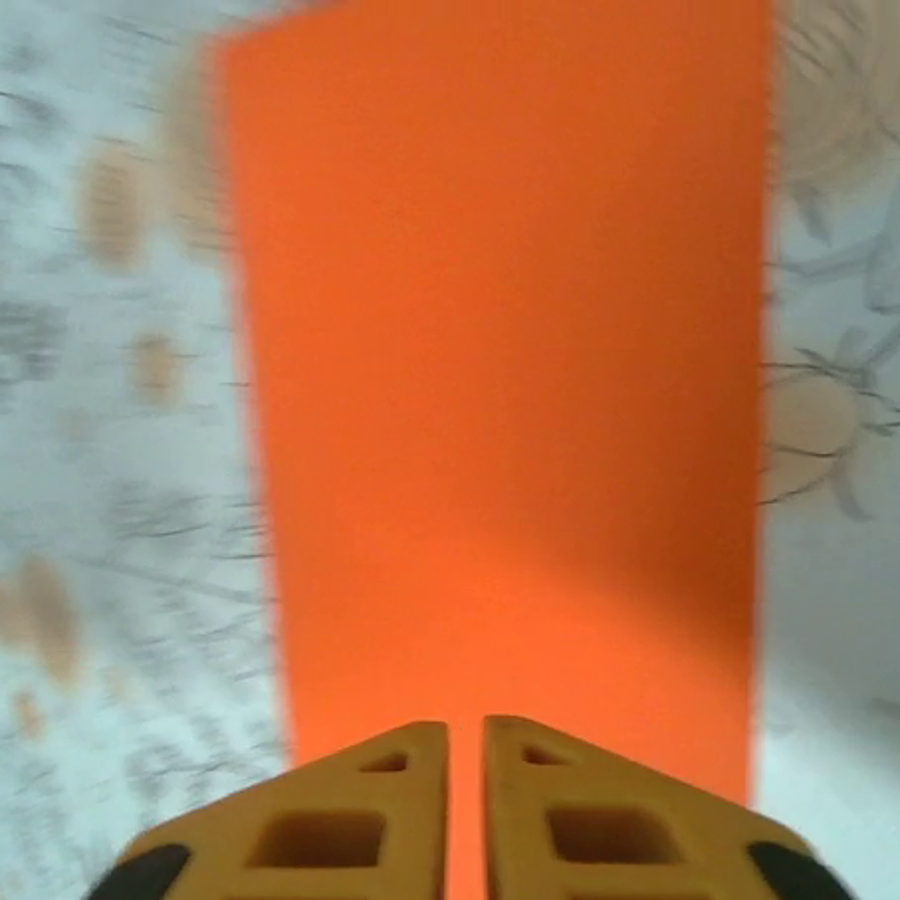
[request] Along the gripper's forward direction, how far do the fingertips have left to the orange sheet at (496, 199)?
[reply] about 4.8 centimeters
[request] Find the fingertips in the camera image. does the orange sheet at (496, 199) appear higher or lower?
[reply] higher
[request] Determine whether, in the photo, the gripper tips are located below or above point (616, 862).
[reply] above
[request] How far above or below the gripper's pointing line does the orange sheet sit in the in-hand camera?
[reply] 5.8 centimeters up
